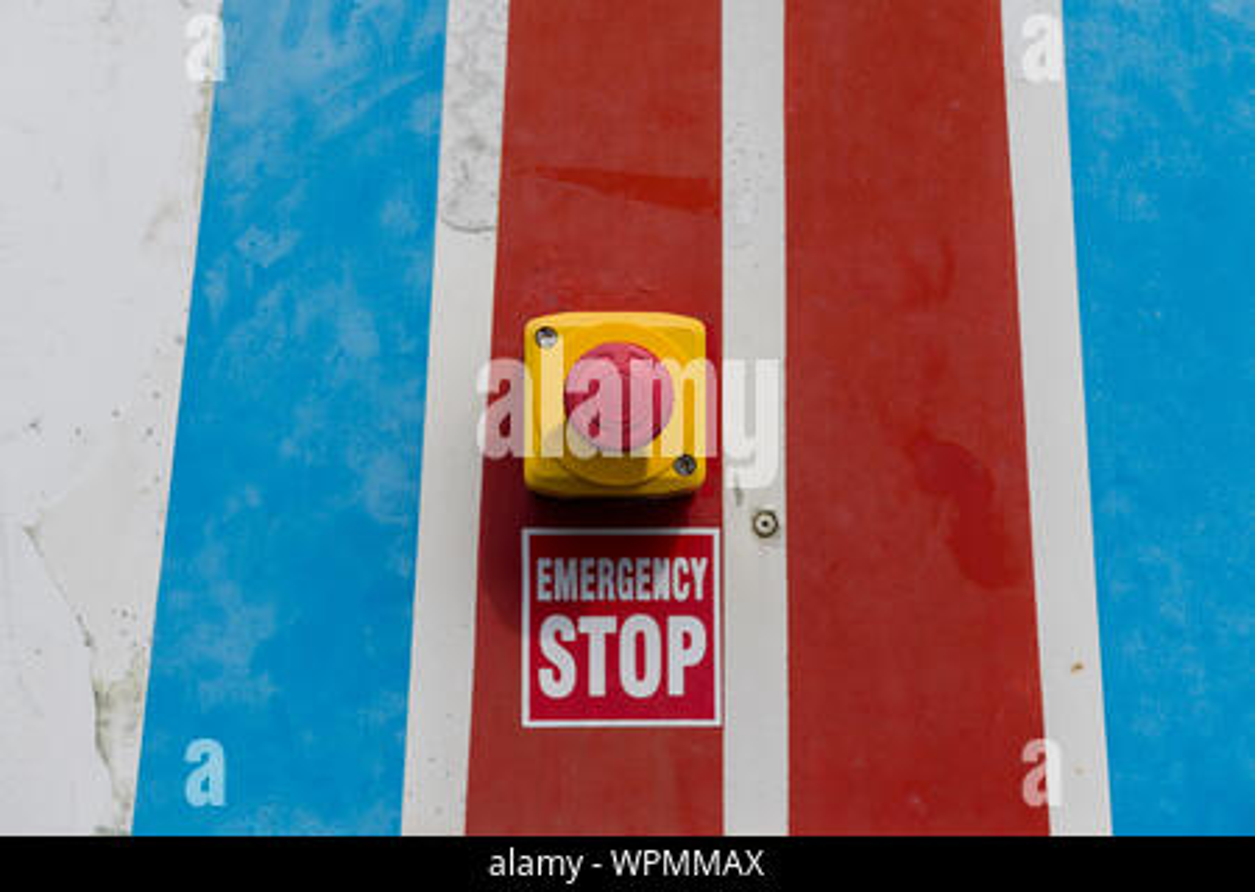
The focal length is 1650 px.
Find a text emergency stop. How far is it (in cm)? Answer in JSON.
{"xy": [620, 628], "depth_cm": 66.3}
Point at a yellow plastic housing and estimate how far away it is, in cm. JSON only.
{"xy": [570, 450], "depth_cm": 61.7}
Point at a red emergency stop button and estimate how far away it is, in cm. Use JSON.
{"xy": [620, 397], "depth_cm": 60.5}
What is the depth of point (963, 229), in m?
0.692
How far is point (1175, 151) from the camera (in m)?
0.702
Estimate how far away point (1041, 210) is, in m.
0.695
